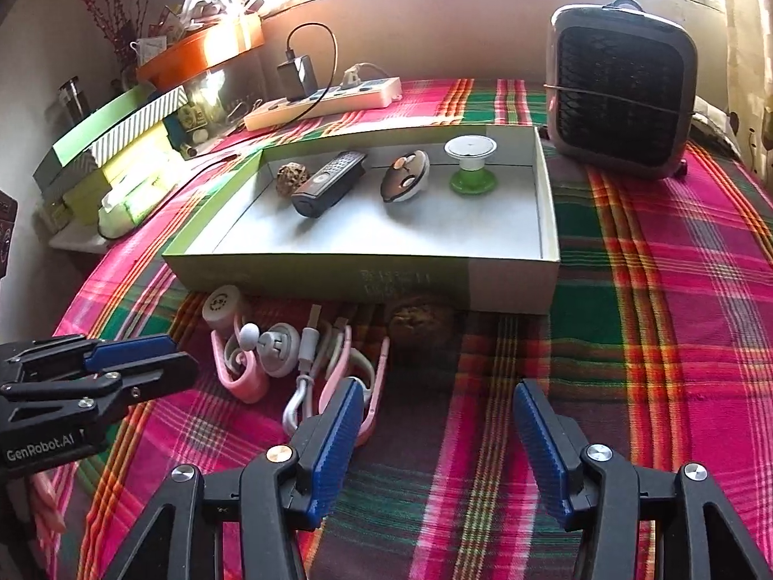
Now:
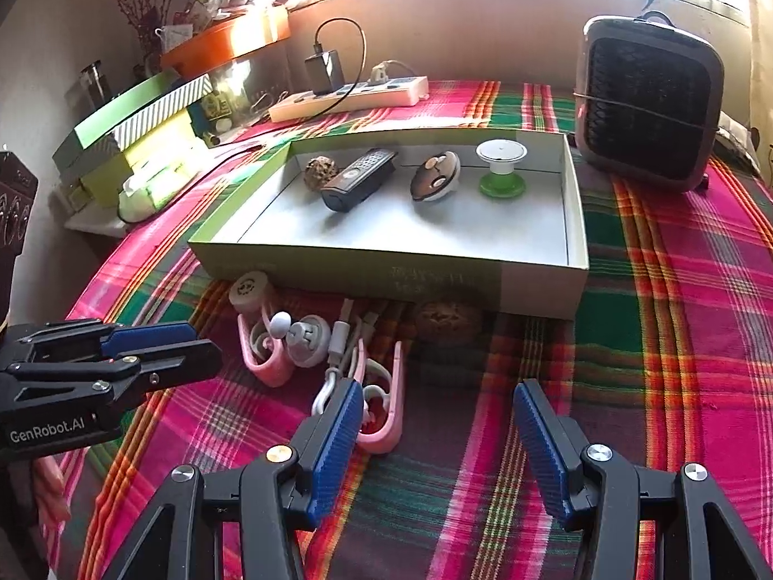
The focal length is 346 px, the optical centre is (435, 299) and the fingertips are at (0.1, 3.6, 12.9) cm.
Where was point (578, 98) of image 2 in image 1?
[548, 90]
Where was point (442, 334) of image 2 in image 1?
[414, 336]
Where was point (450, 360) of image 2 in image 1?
[422, 362]
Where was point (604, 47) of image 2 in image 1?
[572, 36]
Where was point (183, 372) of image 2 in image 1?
[162, 385]
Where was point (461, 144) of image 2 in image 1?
[430, 143]
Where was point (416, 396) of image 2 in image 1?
[389, 401]
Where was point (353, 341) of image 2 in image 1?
[323, 347]
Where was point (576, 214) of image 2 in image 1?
[547, 207]
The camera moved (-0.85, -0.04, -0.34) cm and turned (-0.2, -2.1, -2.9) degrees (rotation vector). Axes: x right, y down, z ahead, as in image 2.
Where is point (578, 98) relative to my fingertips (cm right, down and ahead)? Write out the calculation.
Match in image 1: (548, 90)
Lens distortion: too large to triangulate
Depth by eye ≈ 22.4 cm
Right of the camera ≈ 11.4 cm
Down from the camera ≈ -16.0 cm
From the fingertips = (right, down, depth) - fingertips = (11.4, -16.0, 22.4) - (0.1, 3.6, 12.9) = (11.3, -19.6, 9.5) cm
Between the fingers? no
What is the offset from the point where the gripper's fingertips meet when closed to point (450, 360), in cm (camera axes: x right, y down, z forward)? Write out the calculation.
Match in image 1: (422, 362)
Lens distortion: small
With the camera's turn undone = (422, 362) rotated by (0.2, 2.1, 2.9) degrees = (432, 360)
Shift in x = 432 - 450 = -18 px
Pixels from centre = 432 - 435 = -3 px
Depth = (focal length · move right - pixels from centre · move ahead) / shift = (346 · (-0.85) - (-3) · (-0.34)) / (-18) = (-294.1 - 1.02) / (-18) = -295.12 / (-18) = 16.4 cm
Right of the camera = (x - centre x) · depth / focal length = (450 - 435) · 16.4 / 346 = 0.7 cm
Down from the camera = (y - centre y) · depth / focal length = (360 - 299) · 16.4 / 346 = 2.9 cm
From the fingertips = (right, down, depth) - fingertips = (0.7, 2.9, 16.4) - (0.1, 3.6, 12.9) = (0.6, -0.7, 3.5) cm
Between the fingers? no
